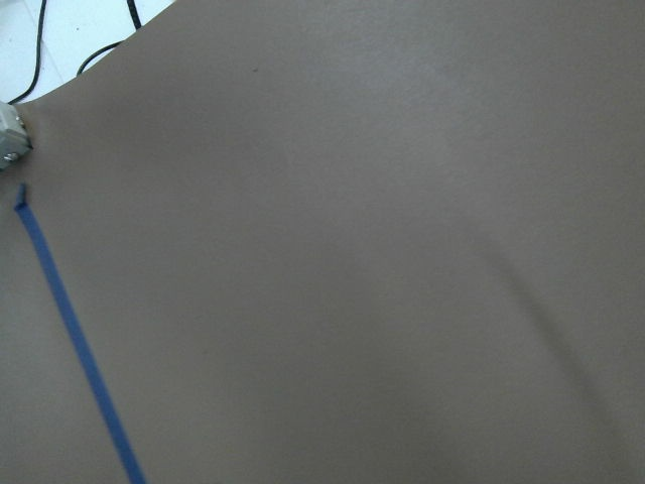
Query: How far away does the spot at pixel (568, 227) sit from the point where this was shot?
Options: 5 inches | 9 inches | 3 inches
Result: 9 inches
Query: Camera-to-spot at pixel (250, 76) range?
Options: 7 inches | 12 inches
Result: 12 inches
Query: Is the spot at pixel (306, 236) more remote from the camera than the spot at pixel (28, 19)?
Options: No | Yes
Result: No
Query: Distance from the spot at pixel (28, 19) to the spot at pixel (178, 29)?
Options: 8 inches | 11 inches | 6 inches
Result: 11 inches
Query: Please tell me the depth of the spot at pixel (178, 29) as seen from the camera.
Options: 6 inches | 12 inches
Result: 12 inches
